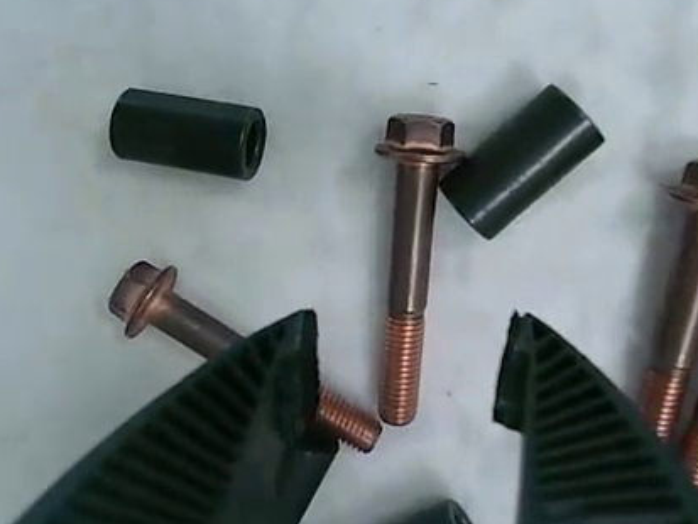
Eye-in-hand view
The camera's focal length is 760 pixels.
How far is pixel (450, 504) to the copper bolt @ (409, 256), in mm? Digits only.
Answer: 60
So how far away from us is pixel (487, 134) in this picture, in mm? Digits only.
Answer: 179
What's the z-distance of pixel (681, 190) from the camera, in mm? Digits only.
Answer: 163
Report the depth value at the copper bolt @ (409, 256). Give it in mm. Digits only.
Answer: 174
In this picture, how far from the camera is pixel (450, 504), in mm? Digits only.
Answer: 184
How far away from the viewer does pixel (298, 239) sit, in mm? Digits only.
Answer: 193
